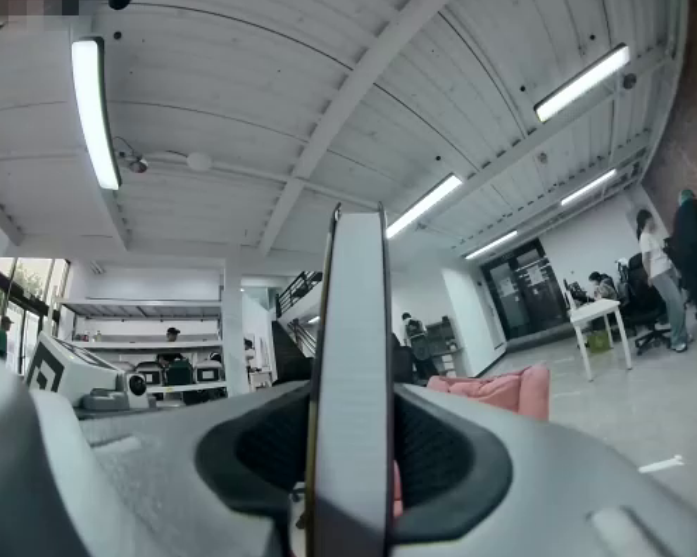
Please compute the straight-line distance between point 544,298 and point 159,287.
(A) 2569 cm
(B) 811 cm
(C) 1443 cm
B
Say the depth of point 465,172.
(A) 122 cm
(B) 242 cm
B
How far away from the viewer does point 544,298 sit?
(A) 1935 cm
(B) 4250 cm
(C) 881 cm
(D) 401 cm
D
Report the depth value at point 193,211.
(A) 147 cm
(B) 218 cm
B
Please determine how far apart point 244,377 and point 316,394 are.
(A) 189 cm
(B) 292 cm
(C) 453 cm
B
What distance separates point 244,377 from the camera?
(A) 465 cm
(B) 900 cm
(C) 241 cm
C
